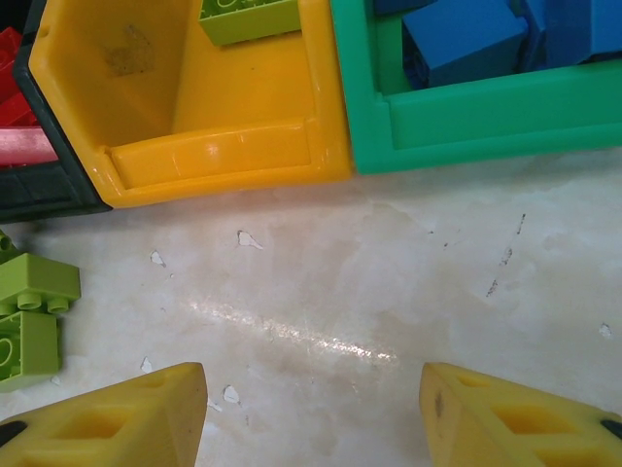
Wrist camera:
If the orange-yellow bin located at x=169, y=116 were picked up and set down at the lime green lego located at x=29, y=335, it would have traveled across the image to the left.
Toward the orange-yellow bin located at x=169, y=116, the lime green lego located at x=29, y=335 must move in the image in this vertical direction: up.
